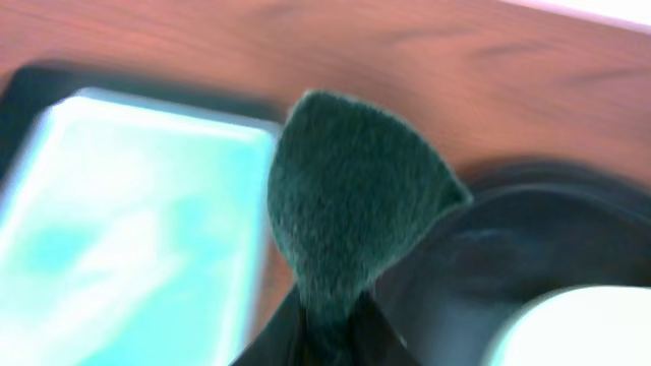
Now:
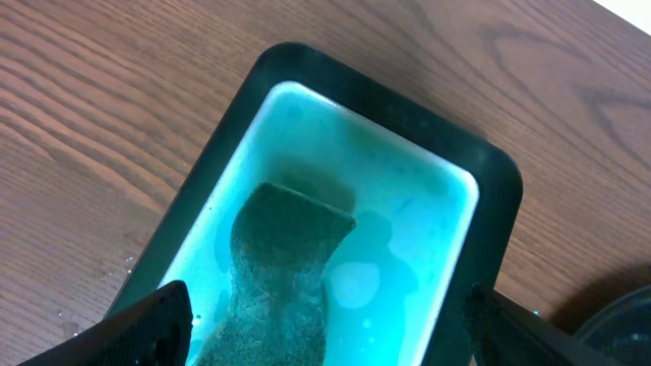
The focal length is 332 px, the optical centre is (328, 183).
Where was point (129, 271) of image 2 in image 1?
out of view
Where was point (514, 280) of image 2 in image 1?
hidden
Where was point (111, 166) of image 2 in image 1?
out of view
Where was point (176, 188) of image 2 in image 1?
out of view
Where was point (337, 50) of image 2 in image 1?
[139, 53]
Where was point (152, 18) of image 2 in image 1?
out of view
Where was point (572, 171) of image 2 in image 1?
[396, 99]
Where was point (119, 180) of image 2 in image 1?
out of view
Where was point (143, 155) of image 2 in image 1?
out of view
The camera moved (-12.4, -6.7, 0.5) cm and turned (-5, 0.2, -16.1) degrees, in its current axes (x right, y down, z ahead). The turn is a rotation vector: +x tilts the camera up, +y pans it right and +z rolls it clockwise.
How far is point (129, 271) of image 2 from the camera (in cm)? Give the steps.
In image 1: out of view, so can't triangulate
Depth ≈ 19.9 cm
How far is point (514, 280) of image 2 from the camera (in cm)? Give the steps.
In image 1: hidden, so can't triangulate
Depth ≈ 24.5 cm
